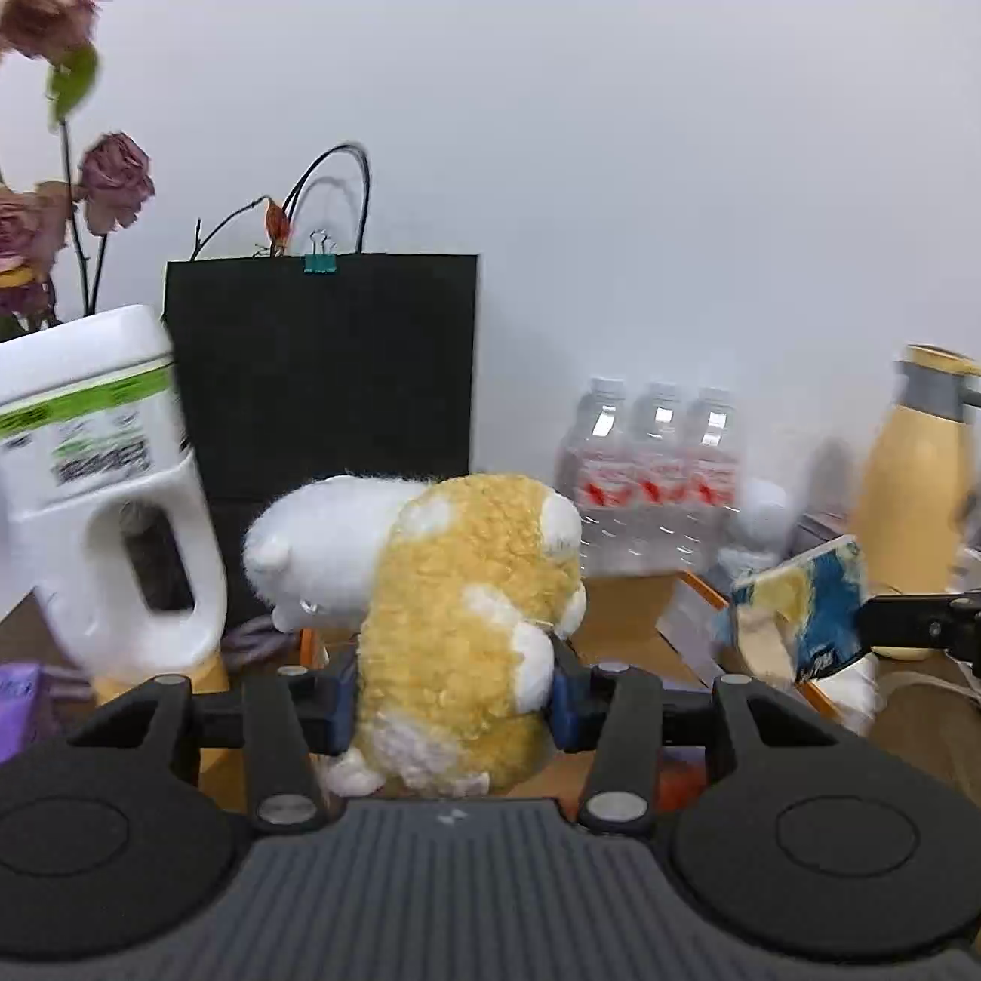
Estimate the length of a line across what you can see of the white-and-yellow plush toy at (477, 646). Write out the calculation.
Real span ≈ 4.4 cm
Opposite edges: (365, 619), (553, 665)
Span in pixels = √((553 - 365)² + (665 - 619)²) = 194 px
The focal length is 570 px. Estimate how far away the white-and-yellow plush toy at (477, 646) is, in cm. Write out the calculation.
Distance = focal length · real span / span in pixels = 570 · 4.4 / 194 = 12.9 cm
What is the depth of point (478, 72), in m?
0.418
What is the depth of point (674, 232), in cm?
49.1
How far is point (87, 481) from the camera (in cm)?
24.0
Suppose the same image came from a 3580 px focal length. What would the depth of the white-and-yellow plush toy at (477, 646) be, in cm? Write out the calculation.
Distance = focal length · real span / span in pixels = 3580 · 4.4 / 194 = 81.2 cm
